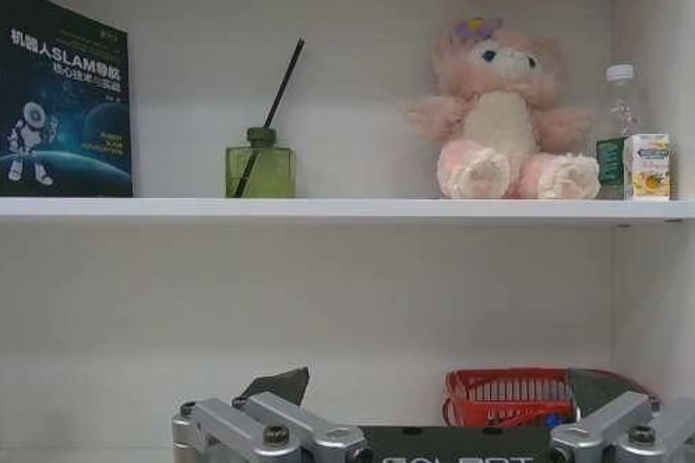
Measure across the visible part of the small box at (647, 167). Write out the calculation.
True size ≈ 4.9 cm
Endpoints: (624, 167), (670, 167)
Size in pixels = 670 - 624 = 46 px
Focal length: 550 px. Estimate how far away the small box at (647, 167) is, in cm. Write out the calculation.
Depth = focal length * true size / size in pixels = 550 * 4.9 / 46 = 58.6 cm
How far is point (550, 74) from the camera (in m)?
0.74
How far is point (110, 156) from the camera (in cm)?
74.3
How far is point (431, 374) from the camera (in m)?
0.81
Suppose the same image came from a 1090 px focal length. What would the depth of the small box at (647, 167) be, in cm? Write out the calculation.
Depth = focal length * true size / size in pixels = 1090 * 4.9 / 46 = 116.1 cm
